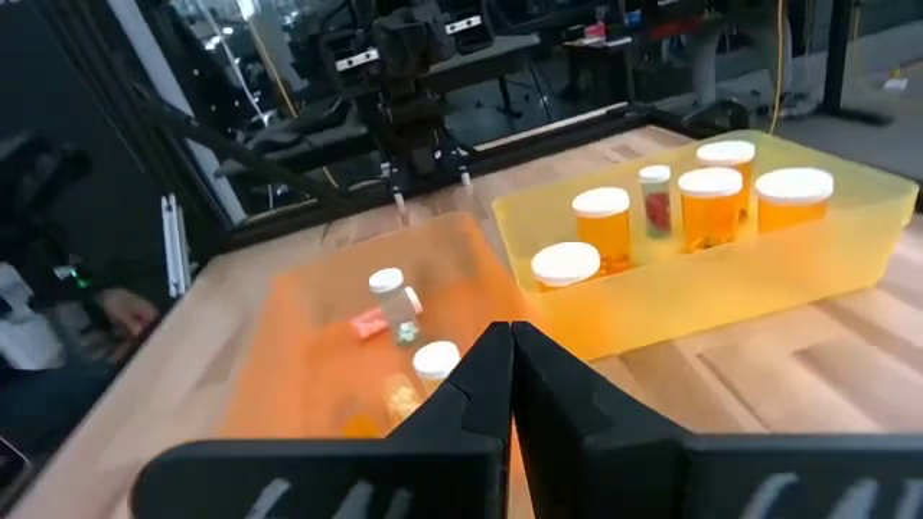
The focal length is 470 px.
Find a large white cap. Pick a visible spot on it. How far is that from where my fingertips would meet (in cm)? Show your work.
Where the fingertips would meet: pixel (519, 341), depth ≈ 10.9 cm
Large white cap: pixel (600, 202), depth ≈ 37.6 cm
Forward = object depth - fingertip depth = 37.6 - 10.9 = 26.7 cm
Right of the fingertips ≈ 9.0 cm
Down from the fingertips ≈ -6.6 cm
Distance = √(forward² + right² + down²) = √(26.7² + 9.0² + (-6.6)²) = 28.9 cm
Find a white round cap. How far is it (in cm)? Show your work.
Location: (566, 261)
Edge pixels: (533, 274), (597, 252)
Span in pixels = √((597 - 533)² + (274 - 252)²) = 68 px
True span ≈ 4.6 cm
Distance = focal length × true span / span in pixels = 470 × 4.6 / 68 = 31.8 cm
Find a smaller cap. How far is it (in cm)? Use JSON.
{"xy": [726, 152], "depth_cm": 39.5}
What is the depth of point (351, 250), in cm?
42.4
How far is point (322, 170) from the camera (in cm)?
104.7
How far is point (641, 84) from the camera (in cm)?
373.6
